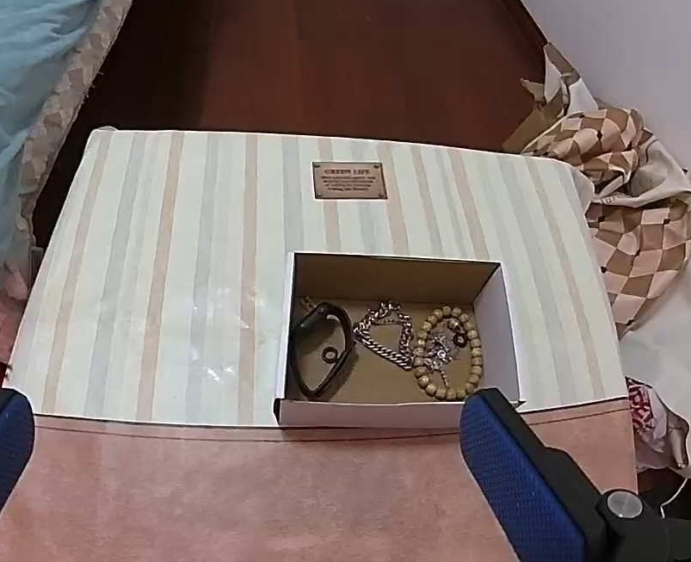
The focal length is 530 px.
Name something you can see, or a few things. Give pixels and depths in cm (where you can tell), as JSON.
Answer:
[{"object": "striped fabric storage box", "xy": [155, 274], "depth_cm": 46.5}, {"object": "silver curb-link chain", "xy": [386, 336]}, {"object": "shallow white cardboard box", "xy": [399, 412], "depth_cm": 37.3}, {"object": "black strap-like wristband", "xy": [318, 348], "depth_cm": 44.6}, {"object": "tan wooden bead bracelet", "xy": [450, 353]}]

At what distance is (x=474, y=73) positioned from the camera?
1.390 metres

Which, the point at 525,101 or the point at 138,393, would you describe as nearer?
the point at 138,393

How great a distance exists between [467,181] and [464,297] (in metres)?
0.157

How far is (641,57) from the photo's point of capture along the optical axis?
0.979 m

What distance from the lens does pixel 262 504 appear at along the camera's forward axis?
1.240ft

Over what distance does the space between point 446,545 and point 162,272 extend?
1.132 feet

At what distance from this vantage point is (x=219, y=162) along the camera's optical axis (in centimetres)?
54.0

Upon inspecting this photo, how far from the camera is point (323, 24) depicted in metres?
1.434

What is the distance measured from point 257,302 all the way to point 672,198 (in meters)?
0.784

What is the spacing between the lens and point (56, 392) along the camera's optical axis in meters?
0.395

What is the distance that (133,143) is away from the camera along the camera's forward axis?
1.777 ft

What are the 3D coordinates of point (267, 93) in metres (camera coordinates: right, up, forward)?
(-0.187, 0.469, 1.255)

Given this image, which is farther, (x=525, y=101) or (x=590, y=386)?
(x=525, y=101)

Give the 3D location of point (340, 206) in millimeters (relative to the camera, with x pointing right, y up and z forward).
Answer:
(-5, 74, 528)

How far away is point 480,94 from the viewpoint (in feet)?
4.426

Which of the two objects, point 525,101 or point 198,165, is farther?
point 525,101

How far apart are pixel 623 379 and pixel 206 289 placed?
1.355ft
